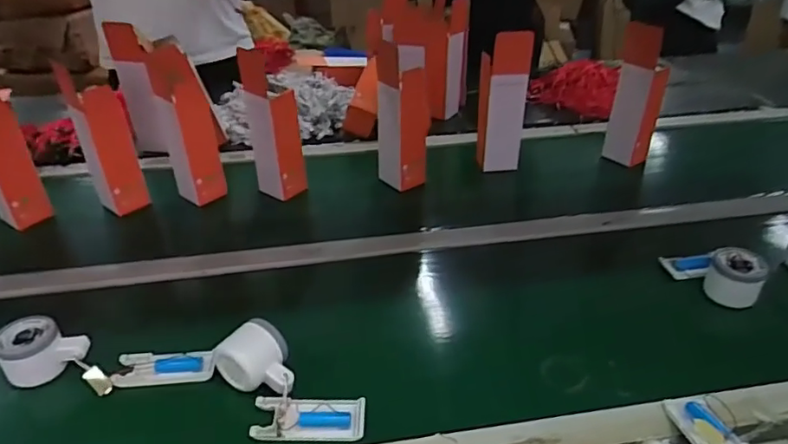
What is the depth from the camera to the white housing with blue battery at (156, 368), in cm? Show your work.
Opposite edges: (110, 375), (214, 367)
Real span across the view ≈ 11.2 cm
Apparent span = √((214 − 110)² + (375 − 367)²) = 104 px
Focal length ≈ 550 px
Distance = focal length × real span ÷ apparent span = 550 × 11.2 ÷ 104 = 59.2 cm
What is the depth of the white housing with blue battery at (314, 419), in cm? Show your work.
Opposite edges: (250, 426), (364, 426)
Real span across the view ≈ 11.0 cm
Apparent span = 364 − 250 = 114 px
Distance = focal length × real span ÷ apparent span = 550 × 11.0 ÷ 114 = 53.1 cm
